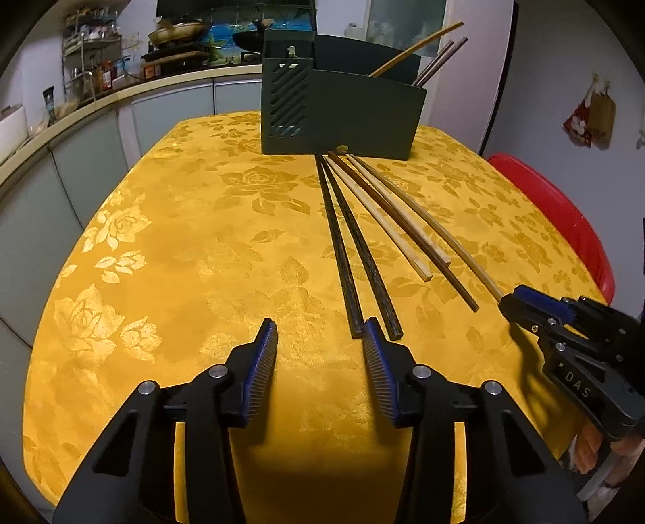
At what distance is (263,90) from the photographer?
22.7cm

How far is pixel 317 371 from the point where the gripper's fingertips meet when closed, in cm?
2.4

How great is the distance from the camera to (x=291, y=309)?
0.140 meters

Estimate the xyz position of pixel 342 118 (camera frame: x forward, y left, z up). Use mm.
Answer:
(267, -28, 180)

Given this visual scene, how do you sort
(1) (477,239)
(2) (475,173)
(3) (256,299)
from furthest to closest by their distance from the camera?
(2) (475,173)
(1) (477,239)
(3) (256,299)

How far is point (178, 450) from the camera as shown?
0.252 feet

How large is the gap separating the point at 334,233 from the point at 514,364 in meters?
0.168

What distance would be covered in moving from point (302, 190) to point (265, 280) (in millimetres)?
117

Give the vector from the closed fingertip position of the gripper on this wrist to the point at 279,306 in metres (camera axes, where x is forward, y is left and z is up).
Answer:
(0.011, 0.023, 0.010)

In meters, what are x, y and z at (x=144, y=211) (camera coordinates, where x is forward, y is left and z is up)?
(0.191, 0.170, 0.051)

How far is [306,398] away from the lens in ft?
0.348

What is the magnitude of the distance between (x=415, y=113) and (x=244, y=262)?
28.8 cm

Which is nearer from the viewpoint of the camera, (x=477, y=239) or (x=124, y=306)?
(x=124, y=306)

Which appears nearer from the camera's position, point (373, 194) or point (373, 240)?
point (373, 240)

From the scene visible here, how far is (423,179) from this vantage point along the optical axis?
0.286 m

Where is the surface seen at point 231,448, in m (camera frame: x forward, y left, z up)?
(0.084, 0.040, -0.083)

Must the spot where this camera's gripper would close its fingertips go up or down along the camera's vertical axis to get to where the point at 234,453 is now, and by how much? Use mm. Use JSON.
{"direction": "down", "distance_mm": 50}

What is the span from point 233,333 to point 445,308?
0.135 m

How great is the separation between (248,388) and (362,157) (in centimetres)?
31.4

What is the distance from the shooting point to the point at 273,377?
112 millimetres

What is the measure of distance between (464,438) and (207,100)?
3.590ft

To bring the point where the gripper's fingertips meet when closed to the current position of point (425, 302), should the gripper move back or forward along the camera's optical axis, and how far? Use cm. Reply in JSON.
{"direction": "forward", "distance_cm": 2.2}

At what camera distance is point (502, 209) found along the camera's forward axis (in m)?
0.273

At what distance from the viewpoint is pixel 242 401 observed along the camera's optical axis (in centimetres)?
6.7

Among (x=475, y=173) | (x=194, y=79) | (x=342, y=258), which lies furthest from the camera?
(x=194, y=79)

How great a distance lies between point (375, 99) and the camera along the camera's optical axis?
0.250 meters

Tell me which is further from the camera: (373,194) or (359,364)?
(373,194)
